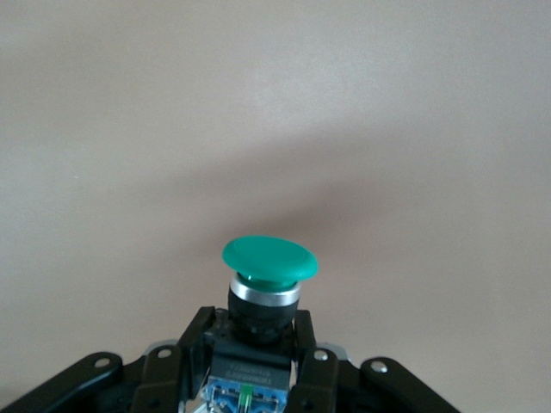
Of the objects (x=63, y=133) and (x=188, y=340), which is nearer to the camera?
(x=188, y=340)

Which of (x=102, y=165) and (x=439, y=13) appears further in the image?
(x=102, y=165)

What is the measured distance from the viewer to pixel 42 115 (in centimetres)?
37.5

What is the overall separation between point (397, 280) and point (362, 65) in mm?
247

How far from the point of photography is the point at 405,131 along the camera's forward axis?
0.356m

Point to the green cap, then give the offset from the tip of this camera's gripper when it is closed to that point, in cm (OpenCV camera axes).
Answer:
(269, 260), offset (0.7, -3.9, -3.1)

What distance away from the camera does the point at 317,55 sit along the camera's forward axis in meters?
0.343

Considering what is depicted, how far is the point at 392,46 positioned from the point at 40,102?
0.388 meters

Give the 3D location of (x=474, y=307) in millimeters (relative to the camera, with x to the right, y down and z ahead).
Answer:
(240, 122, 403)

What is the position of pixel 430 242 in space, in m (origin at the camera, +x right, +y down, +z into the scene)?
(0.178, 0.040, 0.385)

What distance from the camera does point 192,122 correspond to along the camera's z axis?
1.205ft

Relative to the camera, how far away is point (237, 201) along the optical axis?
0.387 m

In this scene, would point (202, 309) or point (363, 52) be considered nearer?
point (202, 309)

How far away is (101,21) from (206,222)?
9.46 inches

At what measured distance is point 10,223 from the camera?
41.1cm

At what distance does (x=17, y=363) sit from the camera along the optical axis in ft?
1.524

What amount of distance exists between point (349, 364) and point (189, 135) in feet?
1.026

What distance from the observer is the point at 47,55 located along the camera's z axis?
14.09 inches
